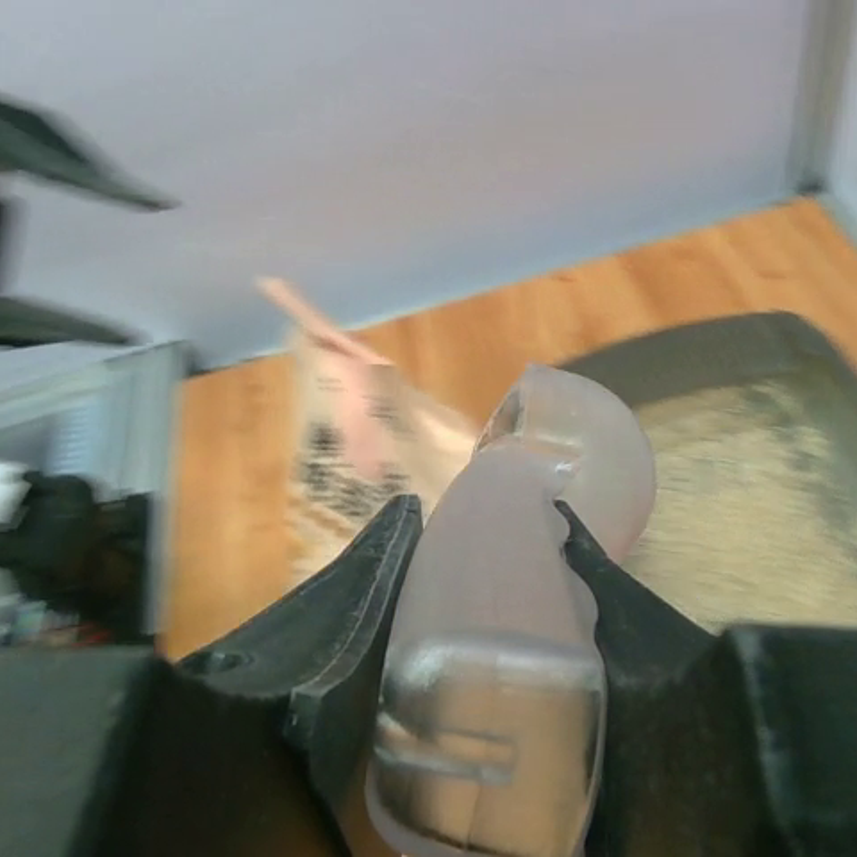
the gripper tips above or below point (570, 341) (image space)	below
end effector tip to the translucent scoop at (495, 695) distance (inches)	3
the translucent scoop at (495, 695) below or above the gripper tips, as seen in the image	below
